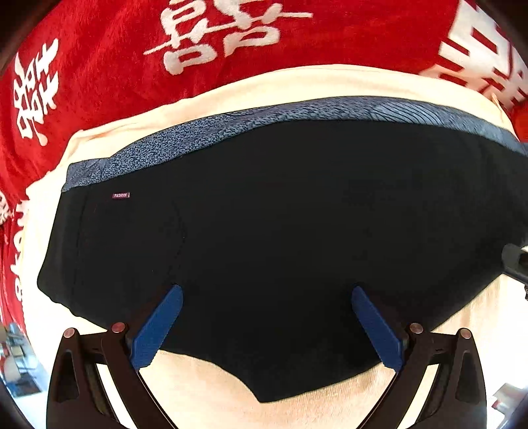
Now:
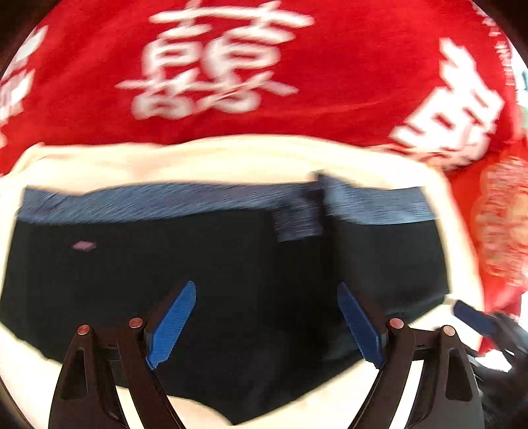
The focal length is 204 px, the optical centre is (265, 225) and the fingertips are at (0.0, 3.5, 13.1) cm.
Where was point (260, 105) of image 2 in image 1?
[284, 35]
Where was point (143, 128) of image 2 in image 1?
[177, 84]
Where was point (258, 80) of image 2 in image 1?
[272, 13]
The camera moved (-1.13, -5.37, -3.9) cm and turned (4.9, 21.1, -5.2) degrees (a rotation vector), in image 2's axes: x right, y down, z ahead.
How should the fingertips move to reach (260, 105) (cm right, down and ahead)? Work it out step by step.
Same point in image 1: (284, 35)
Lens distortion: too large to triangulate
Estimated depth ≈ 20.0 cm
Right of the camera ≈ -0.6 cm
Down from the camera ≈ -13.3 cm
Offset = (right, down, depth) − fingertips = (-0.6, -13.3, 20.0) − (0.0, 3.5, 13.1) = (-0.6, -16.8, 6.9) cm
Between the fingers? no
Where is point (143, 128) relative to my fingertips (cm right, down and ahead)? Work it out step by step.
Same point in image 1: (177, 84)
Lens distortion: too large to triangulate
Estimated depth ≈ 19.3 cm
Right of the camera ≈ -14.8 cm
Down from the camera ≈ -11.6 cm
Offset = (right, down, depth) − fingertips = (-14.8, -11.6, 19.3) − (0.0, 3.5, 13.1) = (-14.8, -15.1, 6.2) cm
Between the fingers? no
